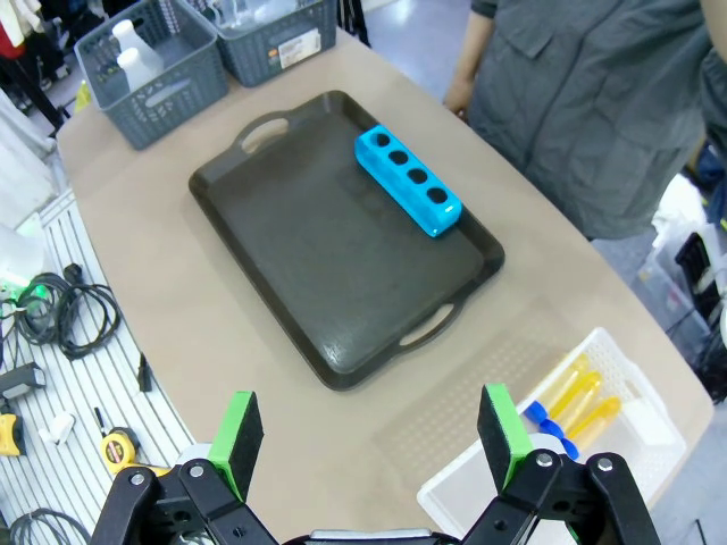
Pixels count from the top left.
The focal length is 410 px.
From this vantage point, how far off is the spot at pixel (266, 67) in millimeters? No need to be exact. 640
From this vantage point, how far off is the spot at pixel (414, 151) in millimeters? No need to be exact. 605
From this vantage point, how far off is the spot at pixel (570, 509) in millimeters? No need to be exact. 87
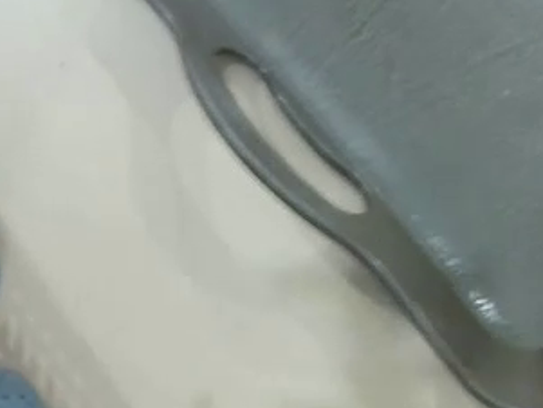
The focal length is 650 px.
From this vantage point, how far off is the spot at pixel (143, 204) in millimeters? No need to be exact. 267
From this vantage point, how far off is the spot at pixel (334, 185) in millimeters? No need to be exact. 252
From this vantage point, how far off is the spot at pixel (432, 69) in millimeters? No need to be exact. 253
